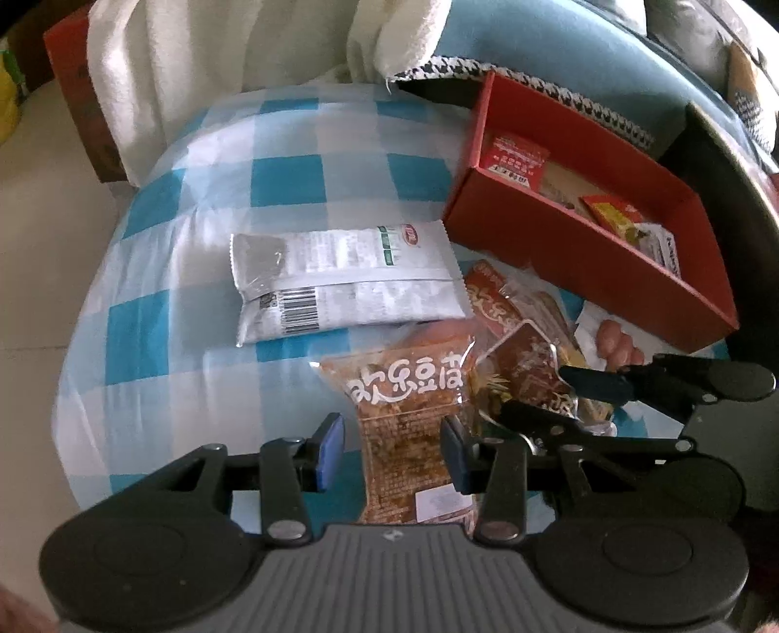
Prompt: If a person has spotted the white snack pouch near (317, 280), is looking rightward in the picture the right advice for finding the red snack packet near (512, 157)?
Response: Yes.

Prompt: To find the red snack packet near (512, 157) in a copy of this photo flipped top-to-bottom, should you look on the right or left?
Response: Right.

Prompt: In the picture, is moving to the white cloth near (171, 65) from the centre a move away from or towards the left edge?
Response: Towards.

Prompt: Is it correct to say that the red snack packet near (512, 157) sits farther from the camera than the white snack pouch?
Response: Yes.

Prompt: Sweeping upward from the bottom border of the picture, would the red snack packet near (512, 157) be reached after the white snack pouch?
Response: Yes.

